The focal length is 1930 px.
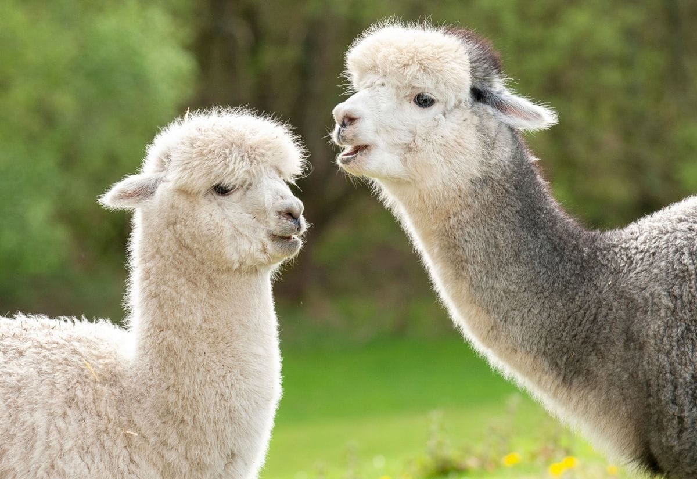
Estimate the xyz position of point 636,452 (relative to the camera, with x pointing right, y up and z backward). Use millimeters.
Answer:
(1273, -940, -8523)

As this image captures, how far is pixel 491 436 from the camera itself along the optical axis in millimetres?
15398

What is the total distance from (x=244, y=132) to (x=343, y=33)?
35.0 m

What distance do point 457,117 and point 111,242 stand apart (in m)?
36.0

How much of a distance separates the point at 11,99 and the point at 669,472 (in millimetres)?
22965

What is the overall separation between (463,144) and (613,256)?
883mm

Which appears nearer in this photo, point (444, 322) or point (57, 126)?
point (57, 126)

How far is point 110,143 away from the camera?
106 ft

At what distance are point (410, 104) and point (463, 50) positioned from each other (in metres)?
0.43

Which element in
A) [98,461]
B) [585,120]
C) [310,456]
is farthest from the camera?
[585,120]

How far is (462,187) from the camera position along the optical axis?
9.16 meters

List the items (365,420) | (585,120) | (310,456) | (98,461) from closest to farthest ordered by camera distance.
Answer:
(98,461) < (310,456) < (365,420) < (585,120)

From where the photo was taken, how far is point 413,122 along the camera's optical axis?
363 inches

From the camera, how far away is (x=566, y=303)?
9.01 metres

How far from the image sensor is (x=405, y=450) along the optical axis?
23781 mm

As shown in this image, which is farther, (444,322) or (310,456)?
(444,322)

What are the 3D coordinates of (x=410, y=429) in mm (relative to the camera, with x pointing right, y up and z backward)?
(871, -2658, -26891)

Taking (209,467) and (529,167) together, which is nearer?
(209,467)

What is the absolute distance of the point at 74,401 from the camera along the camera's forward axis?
7887mm

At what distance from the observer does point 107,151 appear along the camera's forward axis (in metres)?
33.0

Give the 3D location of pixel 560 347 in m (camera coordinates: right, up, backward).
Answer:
(0.98, -0.50, -8.91)

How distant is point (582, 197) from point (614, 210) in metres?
1.48

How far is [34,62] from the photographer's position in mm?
29766
